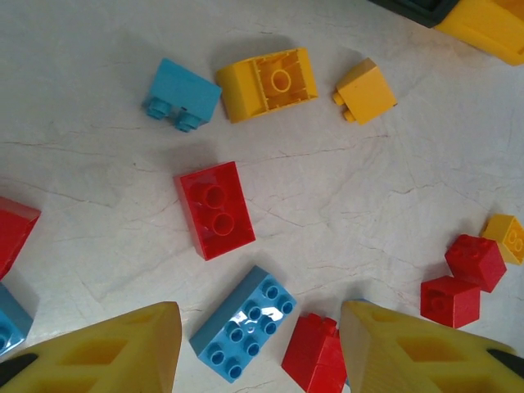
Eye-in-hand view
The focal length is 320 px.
- Is the blue brick at x=232, y=337 less than 80 millimetres wide from edge to edge? Return JSON.
- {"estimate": true}
- one word, left or right: which side of the yellow brick at x=364, y=92 is the blue brick at x=232, y=337 on in the picture? Return JSON.
- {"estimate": "left"}
- The black open-topped plastic bin at x=428, y=12 doesn't move. Which direction in the frame, up or down, does the blue brick at x=232, y=337 have to travel to reach it? Return JSON.
- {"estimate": "up"}
- Going from the blue brick at x=232, y=337 to the small red lego at x=210, y=192, what are the camera-frame left/right, up/down and forward/back distances? (in mm) No need to be exact. Count right and down and forward as positive. Return JSON.
- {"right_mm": -11, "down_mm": -85, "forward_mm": -11}
- Does the small red lego at x=210, y=192 have a width below 70 millimetres? Return JSON.
- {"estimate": true}
- Using the small red lego at x=210, y=192 as the origin, is the yellow brick at x=364, y=92 up or down along the image's vertical axis? Return JSON.
- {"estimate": "up"}
- Can you tell me if the black open-topped plastic bin at x=428, y=12 is right or left of the small red lego at x=210, y=192 in this shot? Return JSON.
- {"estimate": "right"}
